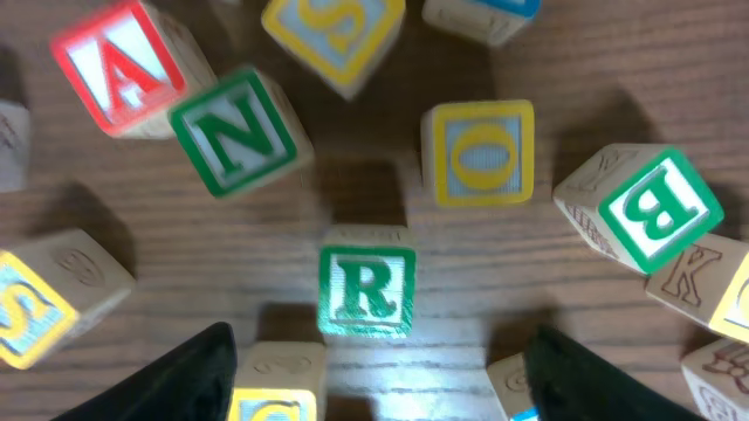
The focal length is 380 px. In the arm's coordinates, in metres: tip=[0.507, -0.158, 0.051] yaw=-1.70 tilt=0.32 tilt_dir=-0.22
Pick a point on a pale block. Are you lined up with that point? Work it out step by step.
Pale block: pixel (66, 282)
Spot straight below the gripper: (371, 309)
Error right in the image: about -0.100 m
Error up in the image: about 0.005 m
Image right, in the arm's axes = (cos(yaw), sin(yaw)) = (cos(-1.70), sin(-1.70)) = (-0.129, -0.992)
Image up, in the arm's axes = (-sin(yaw), cos(yaw)) = (0.992, -0.129)
Move = error right * image right + error up * image up = -0.100 * (-0.129, -0.992) + 0.005 * (0.992, -0.129) = (0.018, 0.099) m
Goal = tip + move = (0.507, -0.158) + (0.018, 0.099) = (0.525, -0.059) m
Length of the move = sqrt(0.018^2 + 0.099^2) = 0.101 m
Lined up (within 0.02 m)? 0.101 >= 0.02, so no
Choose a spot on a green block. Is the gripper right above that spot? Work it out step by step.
Green block: pixel (235, 123)
Spot straight below the gripper: (371, 309)
Error right in the image: about -0.039 m
Error up in the image: about 0.055 m
Image right, in the arm's axes = (cos(yaw), sin(yaw)) = (cos(-1.70), sin(-1.70)) = (-0.129, -0.992)
Image up, in the arm's axes = (-sin(yaw), cos(yaw)) = (0.992, -0.129)
Move = error right * image right + error up * image up = -0.039 * (-0.129, -0.992) + 0.055 * (0.992, -0.129) = (0.060, 0.032) m
Goal = tip + move = (0.507, -0.158) + (0.060, 0.032) = (0.567, -0.126) m
Length of the move = sqrt(0.060^2 + 0.032^2) = 0.068 m
Lined up (within 0.02 m)? 0.068 >= 0.02, so no
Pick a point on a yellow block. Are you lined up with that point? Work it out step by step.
Yellow block: pixel (32, 290)
Spot straight below the gripper: (371, 309)
Error right in the image: about -0.105 m
Error up in the image: about 0.004 m
Image right, in the arm's axes = (cos(yaw), sin(yaw)) = (cos(-1.70), sin(-1.70)) = (-0.129, -0.992)
Image up, in the arm's axes = (-sin(yaw), cos(yaw)) = (0.992, -0.129)
Move = error right * image right + error up * image up = -0.105 * (-0.129, -0.992) + 0.004 * (0.992, -0.129) = (0.018, 0.104) m
Goal = tip + move = (0.507, -0.158) + (0.018, 0.104) = (0.525, -0.054) m
Length of the move = sqrt(0.018^2 + 0.104^2) = 0.106 m
Lined up (within 0.02 m)? 0.106 >= 0.02, so no
